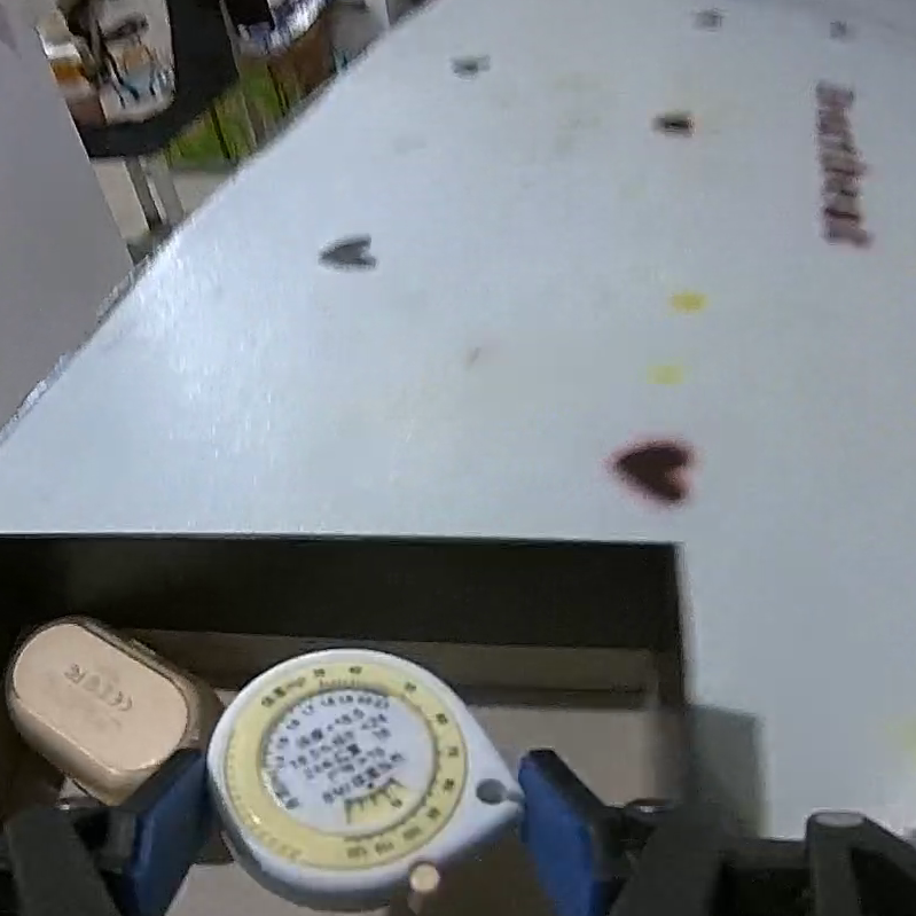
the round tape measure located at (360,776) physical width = 4.4 cm
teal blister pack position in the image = not in this picture
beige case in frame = yes
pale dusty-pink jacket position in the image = not visible
